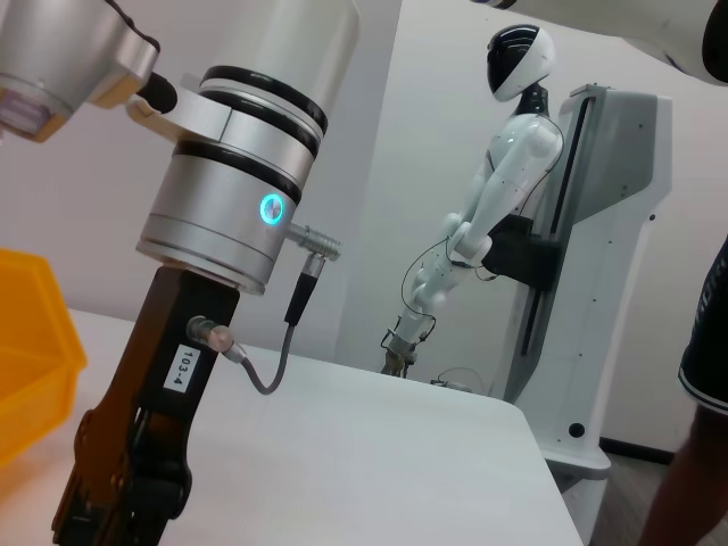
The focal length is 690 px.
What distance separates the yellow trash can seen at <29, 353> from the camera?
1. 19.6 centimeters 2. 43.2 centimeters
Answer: 2
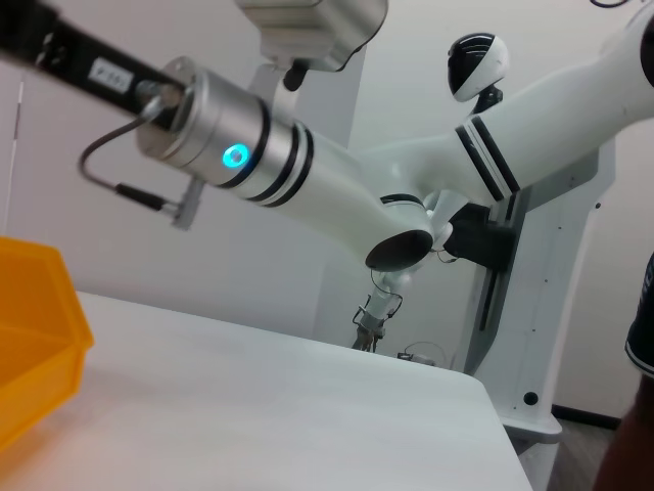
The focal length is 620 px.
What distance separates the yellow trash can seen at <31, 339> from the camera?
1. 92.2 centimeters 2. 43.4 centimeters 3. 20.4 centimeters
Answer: 2
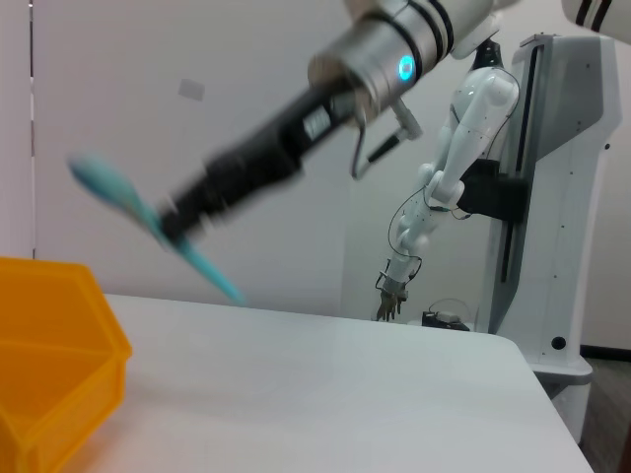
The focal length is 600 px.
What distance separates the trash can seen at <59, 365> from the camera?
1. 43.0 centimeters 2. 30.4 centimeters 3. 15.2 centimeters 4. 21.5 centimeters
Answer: 1
